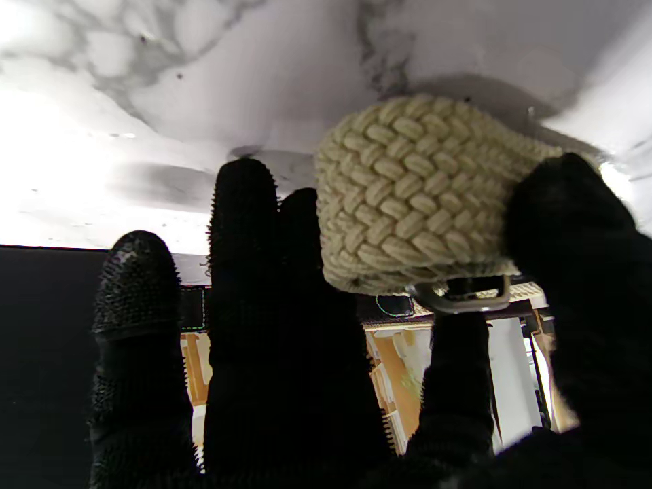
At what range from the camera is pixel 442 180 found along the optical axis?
0.238ft

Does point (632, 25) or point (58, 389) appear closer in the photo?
point (632, 25)

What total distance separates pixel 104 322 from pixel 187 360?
1.983 feet

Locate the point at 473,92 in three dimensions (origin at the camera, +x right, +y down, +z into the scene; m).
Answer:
(0.034, -0.035, 0.084)

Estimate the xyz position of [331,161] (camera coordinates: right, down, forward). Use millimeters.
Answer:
(1, -18, 82)

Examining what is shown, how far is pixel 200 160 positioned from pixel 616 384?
0.102 metres

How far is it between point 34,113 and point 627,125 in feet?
0.492

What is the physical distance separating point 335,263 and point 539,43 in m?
0.060

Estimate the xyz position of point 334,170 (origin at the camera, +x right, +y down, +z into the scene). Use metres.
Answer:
(0.002, -0.016, 0.082)

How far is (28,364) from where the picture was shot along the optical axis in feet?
0.461

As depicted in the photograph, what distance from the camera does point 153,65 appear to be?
0.069 meters

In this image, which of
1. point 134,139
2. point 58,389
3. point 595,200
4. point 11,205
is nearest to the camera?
point 595,200

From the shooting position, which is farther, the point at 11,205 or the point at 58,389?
the point at 58,389

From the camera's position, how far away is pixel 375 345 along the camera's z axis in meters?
1.059

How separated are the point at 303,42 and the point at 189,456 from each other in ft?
0.318

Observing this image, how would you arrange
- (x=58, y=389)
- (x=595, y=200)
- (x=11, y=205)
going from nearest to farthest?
(x=595, y=200) < (x=11, y=205) < (x=58, y=389)

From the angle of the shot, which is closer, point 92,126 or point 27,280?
point 92,126

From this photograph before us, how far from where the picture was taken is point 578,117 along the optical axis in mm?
97

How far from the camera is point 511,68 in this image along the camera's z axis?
7.8 centimetres

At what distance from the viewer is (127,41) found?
64 millimetres

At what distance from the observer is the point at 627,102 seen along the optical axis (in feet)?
0.306

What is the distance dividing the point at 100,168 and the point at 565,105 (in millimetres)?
123

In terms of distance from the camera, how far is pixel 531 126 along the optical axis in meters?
0.101
